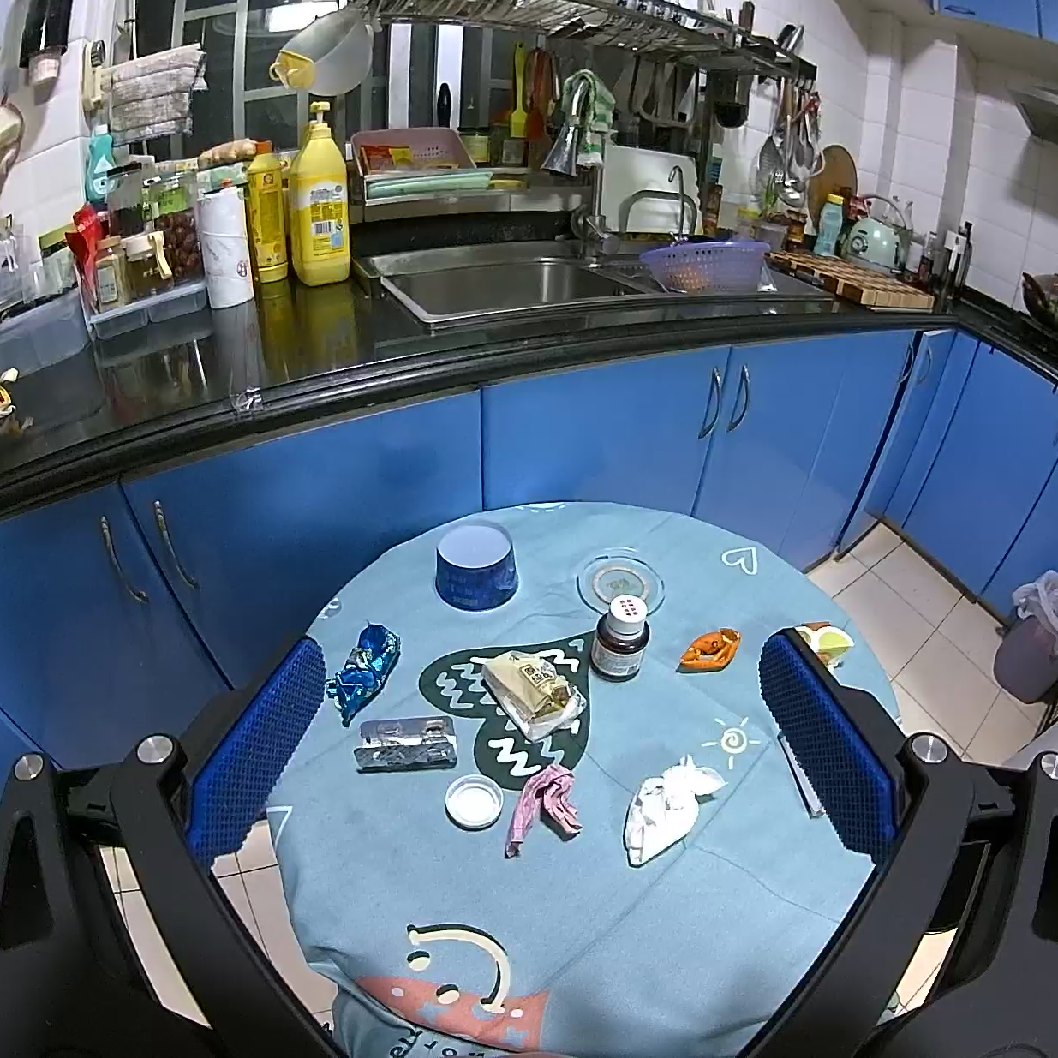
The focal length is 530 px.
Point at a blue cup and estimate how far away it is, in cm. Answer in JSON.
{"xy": [479, 576], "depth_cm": 45.9}
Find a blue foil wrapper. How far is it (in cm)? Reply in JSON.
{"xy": [369, 665], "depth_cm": 39.5}
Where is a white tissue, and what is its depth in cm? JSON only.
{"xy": [664, 808], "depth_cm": 31.1}
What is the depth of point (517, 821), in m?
0.308
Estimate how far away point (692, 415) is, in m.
0.712
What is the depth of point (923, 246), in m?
1.294
